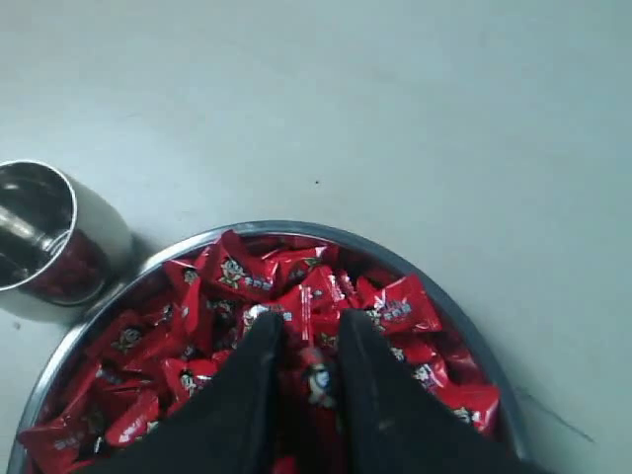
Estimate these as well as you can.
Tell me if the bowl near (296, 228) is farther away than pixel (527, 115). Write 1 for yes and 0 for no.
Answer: 0
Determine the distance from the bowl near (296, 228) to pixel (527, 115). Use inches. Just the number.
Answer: 6.9
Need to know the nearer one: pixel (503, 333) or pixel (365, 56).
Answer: pixel (503, 333)
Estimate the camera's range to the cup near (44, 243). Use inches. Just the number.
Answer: 10.8
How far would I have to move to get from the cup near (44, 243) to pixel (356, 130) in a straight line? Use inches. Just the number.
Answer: 7.8
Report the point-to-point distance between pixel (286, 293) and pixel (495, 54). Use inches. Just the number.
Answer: 8.8
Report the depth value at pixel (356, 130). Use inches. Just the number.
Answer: 12.7
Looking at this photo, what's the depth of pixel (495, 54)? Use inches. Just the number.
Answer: 13.3
